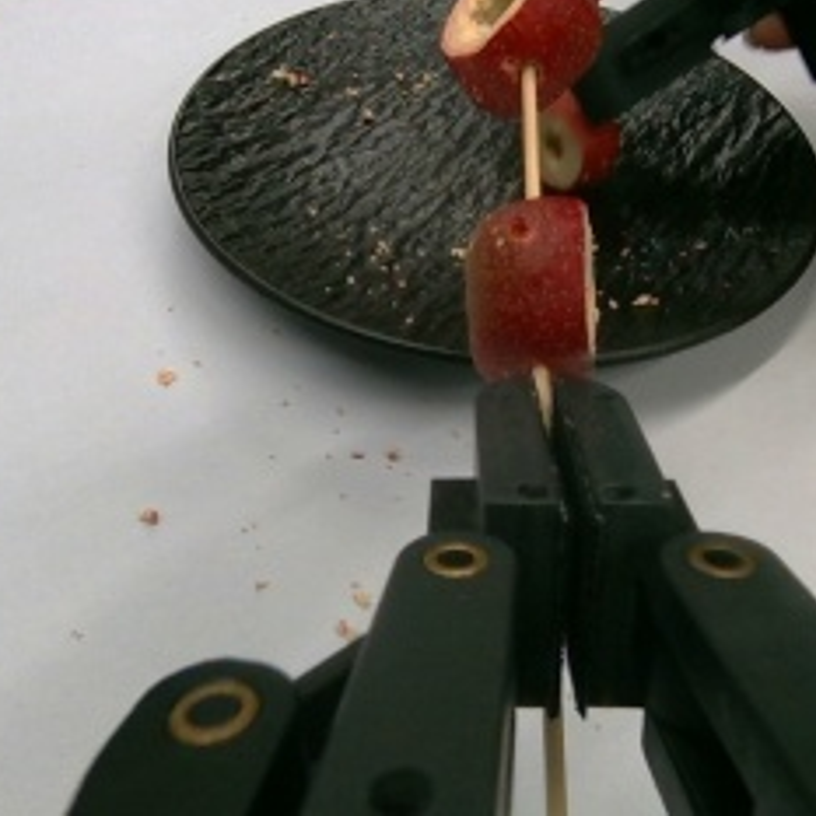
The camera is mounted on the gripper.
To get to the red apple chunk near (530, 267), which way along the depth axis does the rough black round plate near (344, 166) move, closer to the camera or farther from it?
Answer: Closer
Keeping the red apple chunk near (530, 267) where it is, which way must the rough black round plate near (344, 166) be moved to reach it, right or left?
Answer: Right
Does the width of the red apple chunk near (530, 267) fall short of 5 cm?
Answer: Yes
